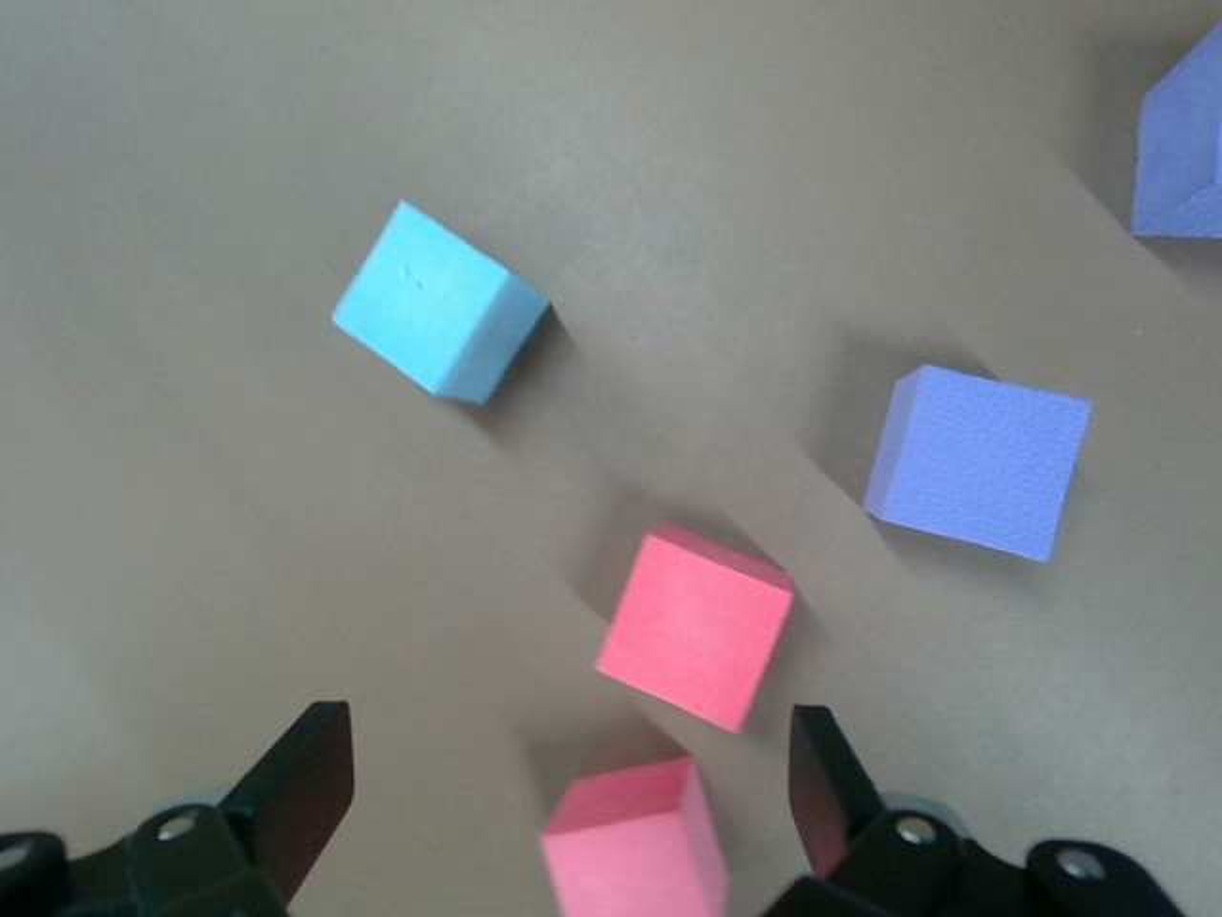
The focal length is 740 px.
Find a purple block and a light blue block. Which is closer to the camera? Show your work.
Purple block: at (980, 463), depth ≈ 26.9 cm
Light blue block: at (440, 302), depth ≈ 31.3 cm
Depths: 26.9 < 31.3
Answer: purple block
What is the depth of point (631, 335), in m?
0.36
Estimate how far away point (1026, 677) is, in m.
0.32
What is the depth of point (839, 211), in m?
0.34
